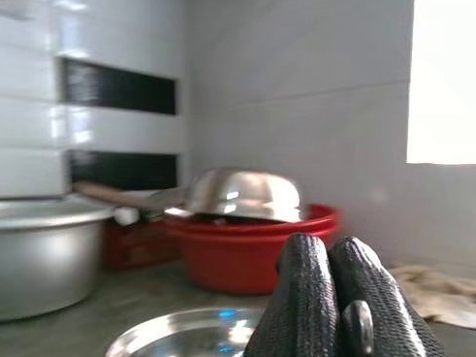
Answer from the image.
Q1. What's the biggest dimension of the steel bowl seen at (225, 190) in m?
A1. 0.177 m

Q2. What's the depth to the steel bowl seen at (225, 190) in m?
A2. 0.591 m

